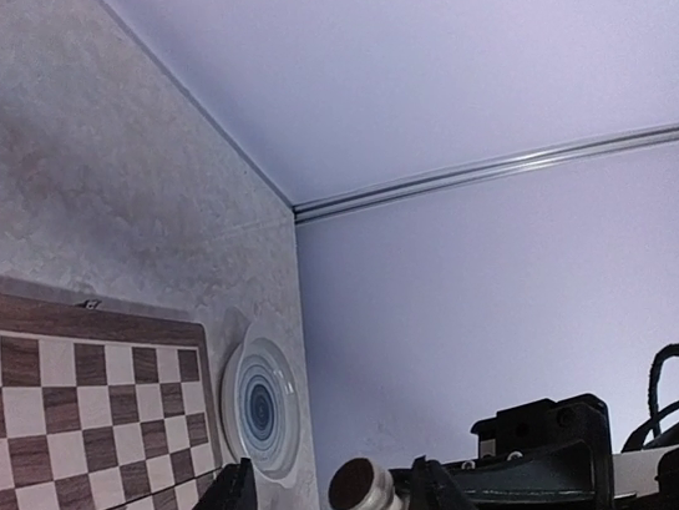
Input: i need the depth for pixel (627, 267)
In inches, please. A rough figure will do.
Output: It's about 28 inches away.
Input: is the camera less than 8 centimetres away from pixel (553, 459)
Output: No.
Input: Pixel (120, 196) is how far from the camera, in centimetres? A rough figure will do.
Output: Looks like 37 centimetres.
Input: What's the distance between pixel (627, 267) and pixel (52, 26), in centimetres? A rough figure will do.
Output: About 92 centimetres.
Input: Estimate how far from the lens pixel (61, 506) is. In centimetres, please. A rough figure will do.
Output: It's roughly 20 centimetres from the lens.
